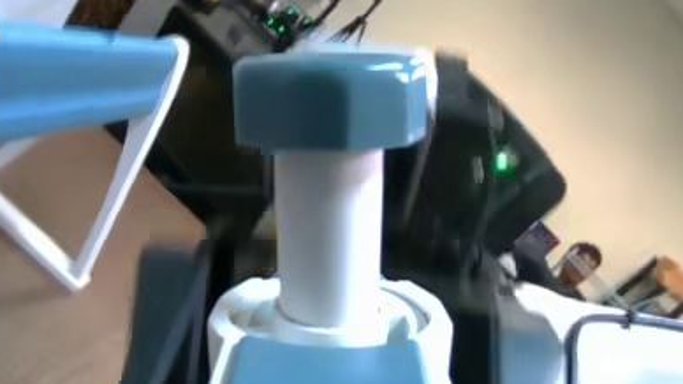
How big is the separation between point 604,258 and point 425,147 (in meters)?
5.153

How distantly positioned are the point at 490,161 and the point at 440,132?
0.073ft

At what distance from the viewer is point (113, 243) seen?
728mm

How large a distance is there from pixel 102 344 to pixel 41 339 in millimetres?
71

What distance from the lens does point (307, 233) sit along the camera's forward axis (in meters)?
0.077

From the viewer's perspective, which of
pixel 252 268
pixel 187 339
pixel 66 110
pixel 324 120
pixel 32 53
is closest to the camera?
pixel 324 120

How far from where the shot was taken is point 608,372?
0.318 metres

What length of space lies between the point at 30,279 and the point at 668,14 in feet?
17.566

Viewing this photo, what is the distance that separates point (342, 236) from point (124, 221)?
777 millimetres

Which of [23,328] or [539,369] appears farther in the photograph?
[23,328]

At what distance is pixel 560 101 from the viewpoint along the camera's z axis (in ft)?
15.676

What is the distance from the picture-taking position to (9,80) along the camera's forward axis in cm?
31.8

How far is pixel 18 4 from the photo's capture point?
2.585 feet

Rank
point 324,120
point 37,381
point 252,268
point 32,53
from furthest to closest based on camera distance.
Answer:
point 37,381, point 32,53, point 252,268, point 324,120

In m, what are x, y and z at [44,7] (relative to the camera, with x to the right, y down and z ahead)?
(-0.453, -0.280, 0.854)

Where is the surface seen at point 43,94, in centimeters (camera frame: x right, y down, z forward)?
(-19.4, -6.3, 36.1)

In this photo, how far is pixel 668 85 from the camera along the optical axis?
481.9cm

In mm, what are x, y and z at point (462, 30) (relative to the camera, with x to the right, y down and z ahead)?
(951, -1278, 4682)

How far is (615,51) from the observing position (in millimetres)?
4783

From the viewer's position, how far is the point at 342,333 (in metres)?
0.077

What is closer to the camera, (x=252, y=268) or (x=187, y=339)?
(x=187, y=339)

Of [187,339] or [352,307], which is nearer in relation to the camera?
[352,307]

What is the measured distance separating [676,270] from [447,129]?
507.5 cm
